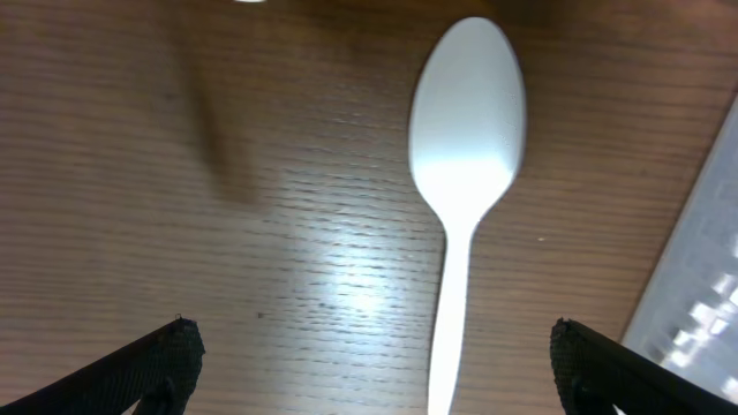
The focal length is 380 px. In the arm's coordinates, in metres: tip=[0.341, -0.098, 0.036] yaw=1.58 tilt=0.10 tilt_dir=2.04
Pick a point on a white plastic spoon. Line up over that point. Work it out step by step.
White plastic spoon: pixel (464, 150)
Where the gripper would land: (358, 248)
Offset right in the image ≈ 0.034 m
Offset up in the image ≈ 0.038 m
Image right, in the arm's axes = (cos(yaw), sin(yaw)) = (cos(1.58), sin(1.58)) = (-0.009, 1.000)
Image up, in the arm's axes = (-sin(yaw), cos(yaw)) = (-1.000, -0.009)
Move = offset right × image right + offset up × image up = 0.034 × (-0.009, 1.000) + 0.038 × (-1.000, -0.009) = (-0.038, 0.034) m
Goal = tip + move = (0.341, -0.098) + (-0.038, 0.034) = (0.303, -0.064) m
Length of the move = √((-0.038)² + 0.034²) = 0.051 m
Already lined up (within 0.02 m)? 0.051 ≥ 0.02, so no
